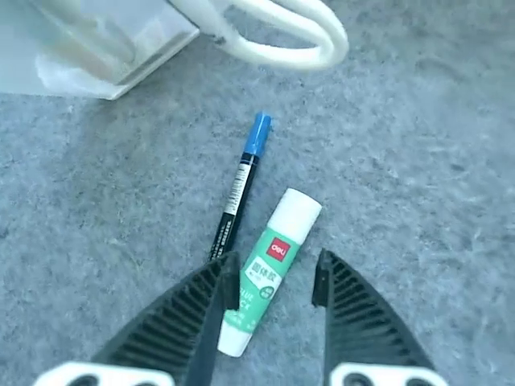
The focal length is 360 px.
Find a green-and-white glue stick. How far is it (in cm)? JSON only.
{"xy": [292, 220], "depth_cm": 17.6}
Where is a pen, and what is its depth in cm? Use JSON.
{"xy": [254, 146], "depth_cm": 20.5}
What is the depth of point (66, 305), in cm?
22.7
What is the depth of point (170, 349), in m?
0.083
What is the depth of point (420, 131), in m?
0.185
